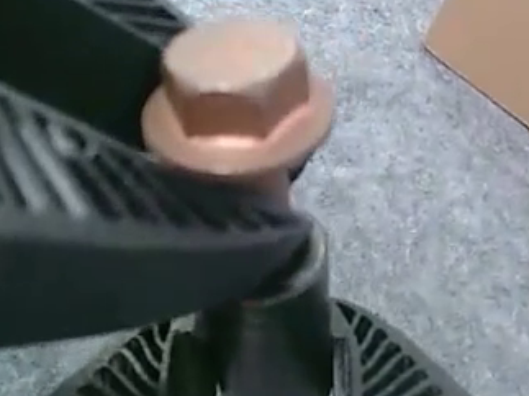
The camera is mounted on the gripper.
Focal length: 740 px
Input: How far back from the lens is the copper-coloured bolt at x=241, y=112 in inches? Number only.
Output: 3.0
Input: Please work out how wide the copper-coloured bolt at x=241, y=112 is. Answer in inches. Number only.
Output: 0.8
